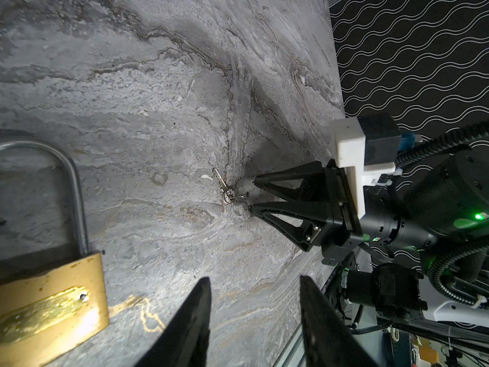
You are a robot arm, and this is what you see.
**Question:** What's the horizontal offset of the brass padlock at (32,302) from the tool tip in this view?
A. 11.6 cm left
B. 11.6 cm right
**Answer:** A

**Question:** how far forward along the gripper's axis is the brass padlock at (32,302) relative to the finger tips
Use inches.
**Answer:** 0.3 in

